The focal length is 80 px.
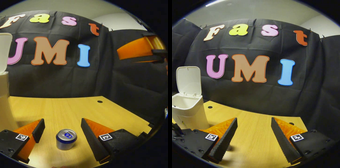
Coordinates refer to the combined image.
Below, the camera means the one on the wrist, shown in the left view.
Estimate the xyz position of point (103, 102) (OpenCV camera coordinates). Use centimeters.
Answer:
(20.1, 19.5, 69.0)

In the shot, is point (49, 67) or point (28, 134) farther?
point (49, 67)

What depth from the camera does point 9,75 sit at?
0.37 meters

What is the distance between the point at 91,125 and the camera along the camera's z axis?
112 millimetres

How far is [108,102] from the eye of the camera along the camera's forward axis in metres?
0.68

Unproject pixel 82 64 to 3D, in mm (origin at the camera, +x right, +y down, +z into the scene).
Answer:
(-8, -217, 708)

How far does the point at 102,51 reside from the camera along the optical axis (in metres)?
0.77

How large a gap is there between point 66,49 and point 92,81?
457mm

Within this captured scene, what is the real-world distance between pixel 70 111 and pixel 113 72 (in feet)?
2.17

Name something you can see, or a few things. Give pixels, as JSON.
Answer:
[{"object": "can", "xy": [66, 139]}]

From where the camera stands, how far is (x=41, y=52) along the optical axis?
0.48 m

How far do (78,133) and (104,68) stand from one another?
731mm

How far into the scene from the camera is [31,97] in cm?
53.7

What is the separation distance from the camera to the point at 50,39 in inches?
19.77

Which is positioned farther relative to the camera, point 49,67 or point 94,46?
point 94,46

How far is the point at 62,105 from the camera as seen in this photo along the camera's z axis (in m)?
0.50

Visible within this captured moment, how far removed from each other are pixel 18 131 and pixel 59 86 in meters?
0.64

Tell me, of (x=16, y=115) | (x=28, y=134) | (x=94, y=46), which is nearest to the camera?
(x=28, y=134)
